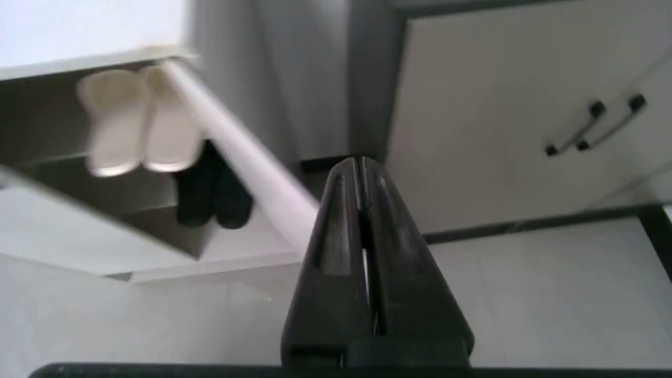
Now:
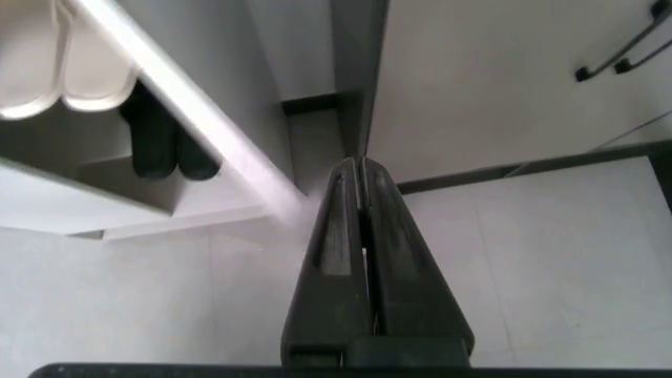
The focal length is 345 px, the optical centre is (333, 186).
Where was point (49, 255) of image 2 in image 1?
[79, 295]
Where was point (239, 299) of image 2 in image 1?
[253, 345]
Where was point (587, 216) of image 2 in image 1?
[584, 273]
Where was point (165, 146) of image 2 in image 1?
[205, 199]
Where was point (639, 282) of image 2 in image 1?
[643, 341]
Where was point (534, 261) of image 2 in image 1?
[536, 316]
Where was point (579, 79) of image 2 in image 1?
[549, 153]
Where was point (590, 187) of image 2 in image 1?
[585, 245]
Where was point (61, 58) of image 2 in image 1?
[144, 131]
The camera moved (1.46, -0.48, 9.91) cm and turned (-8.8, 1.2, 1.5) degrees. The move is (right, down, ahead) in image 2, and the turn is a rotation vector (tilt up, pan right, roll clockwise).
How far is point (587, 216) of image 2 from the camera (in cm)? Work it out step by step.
Match in image 1: (584, 273)
Lens distortion: small
With the camera's turn undone = (584, 273) rotated by (8.8, -1.2, -1.5) degrees = (569, 211)
Parallax in x = 569 - 587 = -18 px
Pixels from centre = 569 - 333 = 236 px
Depth = (focal length × move right - pixels from centre × move ahead) / parallax = (345 × 1.46 - 236 × 9.91) / (-18) = (503.7 - 2338.76) / (-18) = -1835.06 / (-18) = 101.9 cm
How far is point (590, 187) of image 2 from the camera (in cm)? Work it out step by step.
Match in image 1: (585, 245)
Lens distortion: small
With the camera's turn undone = (585, 245) rotated by (8.8, -1.2, -1.5) degrees = (572, 185)
Parallax in x = 572 - 590 = -18 px
Pixels from centre = 572 - 333 = 239 px
Depth = (focal length × move right - pixels from centre × move ahead) / parallax = (345 × 1.46 - 239 × 9.91) / (-18) = (503.7 - 2368.49) / (-18) = -1864.79 / (-18) = 103.6 cm
